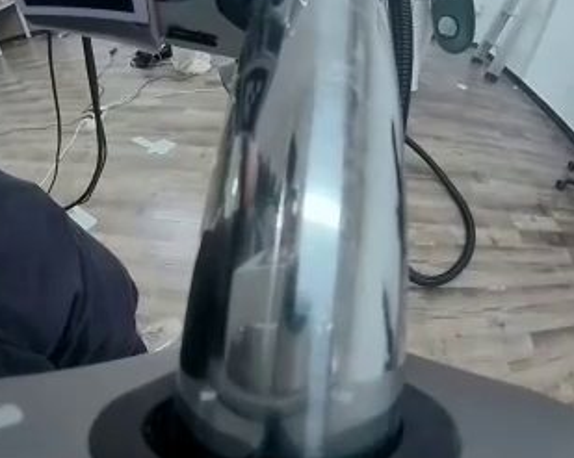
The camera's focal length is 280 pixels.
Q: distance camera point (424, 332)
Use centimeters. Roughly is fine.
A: ~88 centimeters
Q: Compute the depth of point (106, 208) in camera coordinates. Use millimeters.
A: ~1124 millimeters
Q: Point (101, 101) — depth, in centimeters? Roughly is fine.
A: ~167 centimeters
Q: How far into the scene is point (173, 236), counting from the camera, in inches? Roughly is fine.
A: ~42 inches
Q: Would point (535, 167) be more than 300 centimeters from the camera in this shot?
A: nope
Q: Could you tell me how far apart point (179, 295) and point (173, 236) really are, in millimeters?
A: ~254 millimeters
